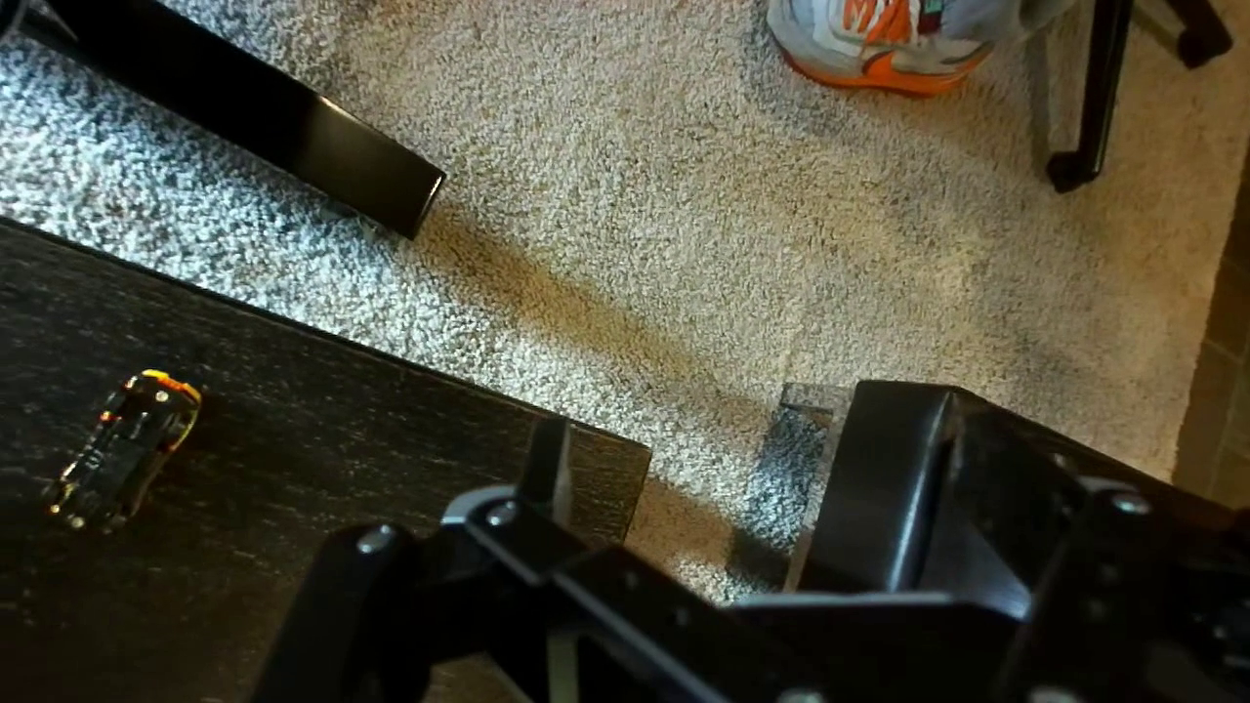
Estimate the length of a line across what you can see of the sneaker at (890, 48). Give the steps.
Actual size: about 24.8 cm
Edge pixels: (781, 48), (990, 48)
Size in pixels = 990 - 781 = 209 px
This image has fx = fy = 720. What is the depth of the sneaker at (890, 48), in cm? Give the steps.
Depth = focal length * actual size / size in pixels = 720 * 24.8 / 209 = 85.4 cm
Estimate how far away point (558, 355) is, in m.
0.823
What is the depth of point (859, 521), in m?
0.694
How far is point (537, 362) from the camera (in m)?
0.815
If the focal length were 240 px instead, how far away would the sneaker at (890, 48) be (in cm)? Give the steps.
Depth = focal length * actual size / size in pixels = 240 * 24.8 / 209 = 28.5 cm
